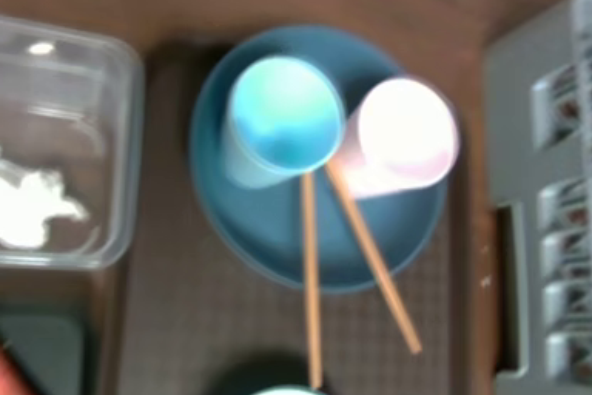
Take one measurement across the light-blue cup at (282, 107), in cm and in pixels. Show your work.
True size ≈ 8.1 cm
Edge pixels: (282, 56), (282, 179)
Size in pixels = 179 - 56 = 123 px
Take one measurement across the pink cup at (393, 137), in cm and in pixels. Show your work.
True size ≈ 7.8 cm
Edge pixels: (384, 80), (403, 191)
Size in pixels = √((403 - 384)² + (191 - 80)²) = 113 px
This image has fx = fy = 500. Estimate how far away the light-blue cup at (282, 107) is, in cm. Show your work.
Depth = focal length × true size / size in pixels = 500 × 8.1 / 123 = 32.9 cm
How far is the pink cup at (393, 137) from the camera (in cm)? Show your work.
Depth = focal length × true size / size in pixels = 500 × 7.8 / 113 = 34.5 cm
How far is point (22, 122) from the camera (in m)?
0.354
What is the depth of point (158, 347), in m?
0.360
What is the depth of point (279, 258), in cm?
38.8
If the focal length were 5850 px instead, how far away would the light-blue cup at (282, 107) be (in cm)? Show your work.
Depth = focal length × true size / size in pixels = 5850 × 8.1 / 123 = 385.2 cm
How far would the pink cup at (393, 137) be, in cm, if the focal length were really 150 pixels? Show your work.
Depth = focal length × true size / size in pixels = 150 × 7.8 / 113 = 10.4 cm
